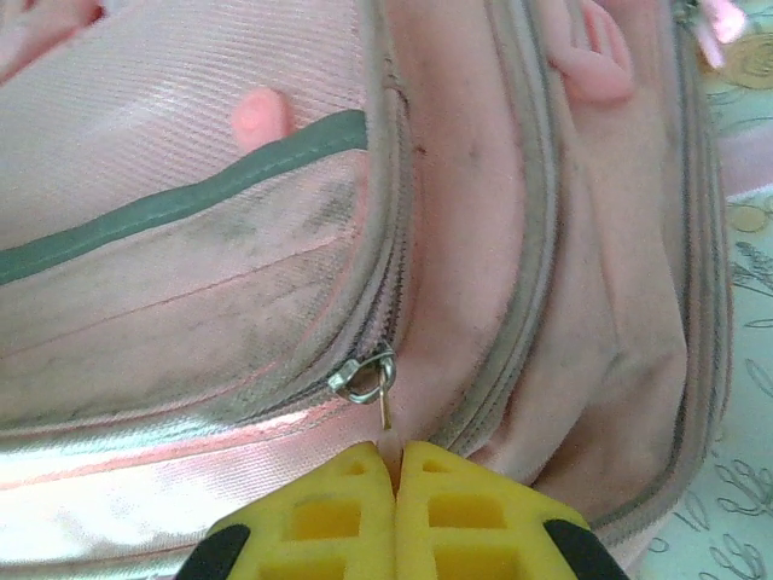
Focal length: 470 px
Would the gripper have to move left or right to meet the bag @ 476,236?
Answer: Right
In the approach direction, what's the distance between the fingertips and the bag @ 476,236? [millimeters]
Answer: 29 mm
